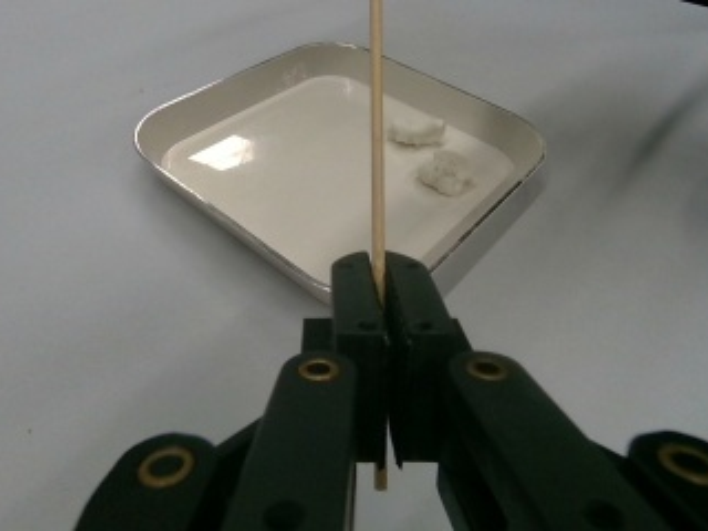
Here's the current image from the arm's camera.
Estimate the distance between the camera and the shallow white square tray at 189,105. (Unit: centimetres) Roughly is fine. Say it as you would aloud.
Twenty-three centimetres.
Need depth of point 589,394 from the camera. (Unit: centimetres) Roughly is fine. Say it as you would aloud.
Sixteen centimetres.
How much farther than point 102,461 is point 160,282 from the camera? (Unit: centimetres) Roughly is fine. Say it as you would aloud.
Four centimetres.
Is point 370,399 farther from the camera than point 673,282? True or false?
False.
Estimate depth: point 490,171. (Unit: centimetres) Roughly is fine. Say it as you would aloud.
Twenty-four centimetres.
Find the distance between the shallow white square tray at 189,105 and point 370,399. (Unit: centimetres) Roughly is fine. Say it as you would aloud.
Twenty centimetres.
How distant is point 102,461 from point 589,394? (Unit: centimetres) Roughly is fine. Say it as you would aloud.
Fifteen centimetres.
